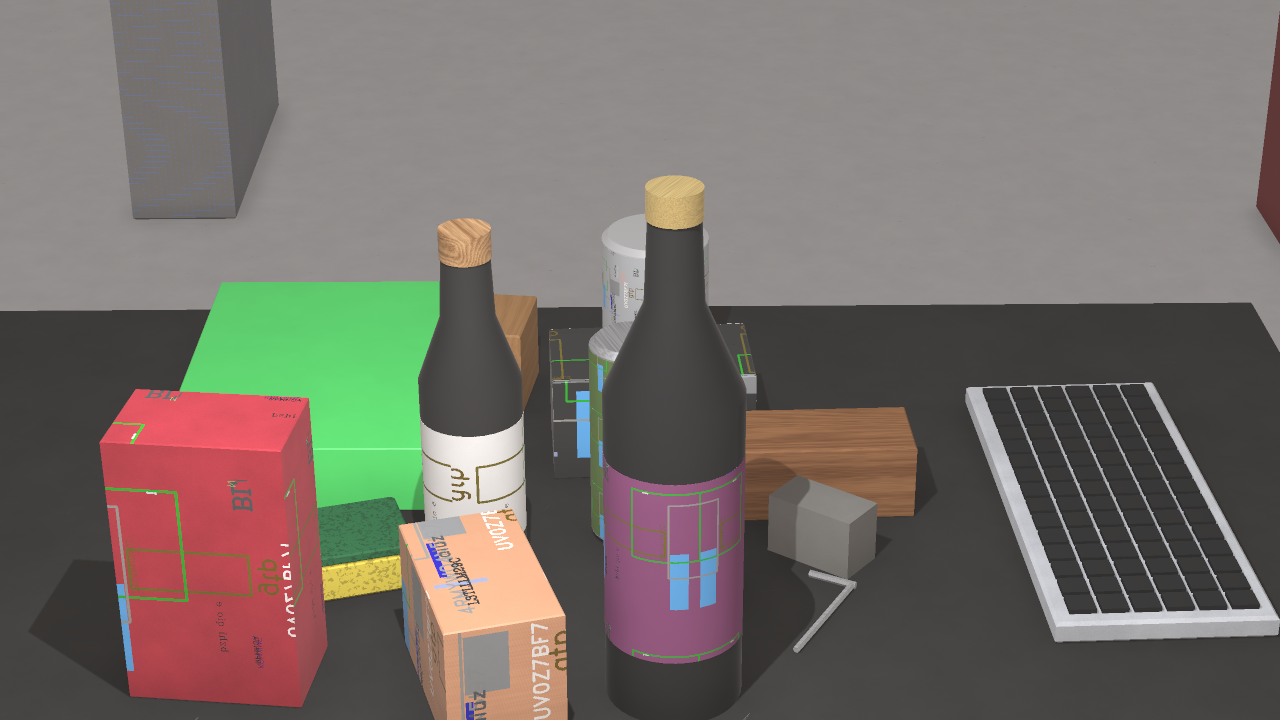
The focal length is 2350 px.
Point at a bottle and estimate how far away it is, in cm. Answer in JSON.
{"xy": [674, 484], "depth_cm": 121.5}
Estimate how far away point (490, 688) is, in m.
1.244
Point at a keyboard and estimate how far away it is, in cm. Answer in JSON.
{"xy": [1115, 516], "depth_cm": 144.9}
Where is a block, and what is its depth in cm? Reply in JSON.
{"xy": [822, 526], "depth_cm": 141.3}
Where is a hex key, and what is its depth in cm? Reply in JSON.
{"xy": [831, 608], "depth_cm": 138.0}
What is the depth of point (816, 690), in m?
1.311
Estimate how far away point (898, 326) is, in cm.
173.3
